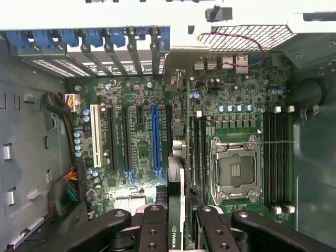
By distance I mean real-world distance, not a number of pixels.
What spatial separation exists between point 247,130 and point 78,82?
25.0 cm

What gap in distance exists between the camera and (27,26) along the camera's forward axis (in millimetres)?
138

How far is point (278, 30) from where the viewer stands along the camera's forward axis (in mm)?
167

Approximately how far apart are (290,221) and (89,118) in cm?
33.8

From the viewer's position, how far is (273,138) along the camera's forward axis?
0.30m

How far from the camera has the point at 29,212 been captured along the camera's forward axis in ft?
0.64

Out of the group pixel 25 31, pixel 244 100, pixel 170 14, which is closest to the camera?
pixel 170 14

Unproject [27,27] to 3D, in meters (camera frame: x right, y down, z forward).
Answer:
(-0.094, -0.068, 0.138)

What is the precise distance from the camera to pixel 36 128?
214 millimetres

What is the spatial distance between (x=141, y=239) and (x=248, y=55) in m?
0.27

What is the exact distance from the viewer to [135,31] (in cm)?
17.9

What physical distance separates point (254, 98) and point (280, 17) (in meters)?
0.17

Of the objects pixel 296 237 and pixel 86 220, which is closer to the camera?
pixel 296 237

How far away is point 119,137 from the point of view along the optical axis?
0.961ft

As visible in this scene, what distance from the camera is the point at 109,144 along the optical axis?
11.42 inches

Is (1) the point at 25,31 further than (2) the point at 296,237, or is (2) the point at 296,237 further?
(1) the point at 25,31

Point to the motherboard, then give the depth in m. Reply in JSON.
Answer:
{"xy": [141, 152], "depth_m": 0.296}

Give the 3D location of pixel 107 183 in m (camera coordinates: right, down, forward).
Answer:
(-0.086, 0.080, 0.295)
